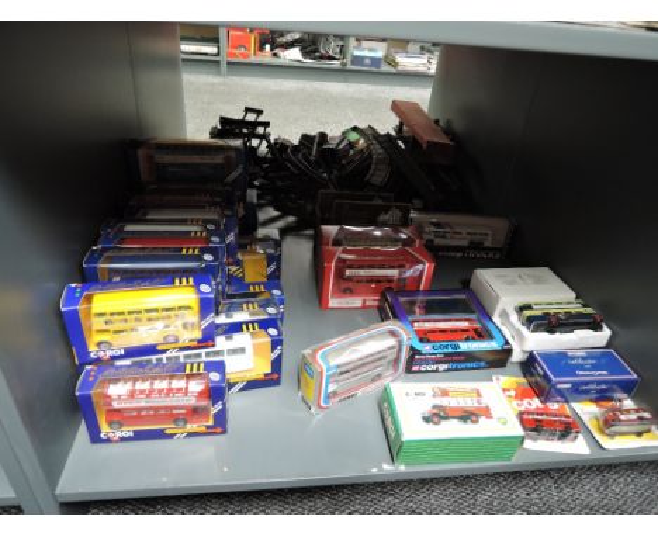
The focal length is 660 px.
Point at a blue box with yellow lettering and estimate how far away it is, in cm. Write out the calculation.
Position in the image: (138, 316)
Edge pixels: (65, 324), (214, 308)
Size in pixels = sqrt((214 - 65)^2 + (324 - 308)^2) = 150 px
Real size ≈ 14.8 cm
Distance = focal length * real size / size in pixels = 660 * 14.8 / 150 = 65.1 cm
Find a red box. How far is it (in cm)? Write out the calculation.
Position in the image: (369, 266)
Edge pixels: (318, 272), (433, 259)
Size in pixels = sqrt((433 - 318)^2 + (272 - 259)^2) = 116 px
Real size ≈ 14.8 cm
Distance = focal length * real size / size in pixels = 660 * 14.8 / 116 = 84.2 cm
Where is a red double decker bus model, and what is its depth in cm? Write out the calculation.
Position in the image: (156, 401)
Edge pixels: (100, 404), (210, 399)
Size in pixels = sqrt((210 - 100)^2 + (404 - 399)^2) = 110 px
Real size ≈ 10.8 cm
Distance = focal length * real size / size in pixels = 660 * 10.8 / 110 = 64.8 cm
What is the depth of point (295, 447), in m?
0.68
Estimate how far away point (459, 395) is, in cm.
70.8
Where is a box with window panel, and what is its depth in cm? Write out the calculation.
Position in the image: (235, 352)
Edge pixels: (114, 361), (281, 352)
Size in pixels = sqrt((281 - 114)^2 + (361 - 352)^2) = 167 px
Real size ≈ 18.1 cm
Distance = focal length * real size / size in pixels = 660 * 18.1 / 167 = 71.5 cm
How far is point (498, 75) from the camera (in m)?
1.08
